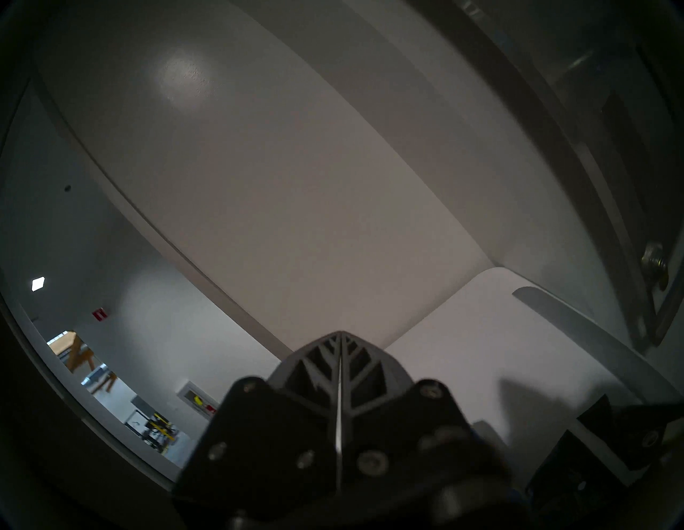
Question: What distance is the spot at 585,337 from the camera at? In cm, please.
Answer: 22.9 cm

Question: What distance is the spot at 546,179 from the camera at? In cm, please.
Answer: 16.3 cm

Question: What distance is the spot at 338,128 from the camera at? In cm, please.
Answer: 44.4 cm

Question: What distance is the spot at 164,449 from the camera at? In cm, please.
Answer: 433.0 cm

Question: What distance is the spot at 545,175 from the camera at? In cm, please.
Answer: 16.0 cm

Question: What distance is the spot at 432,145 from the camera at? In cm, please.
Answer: 30.4 cm

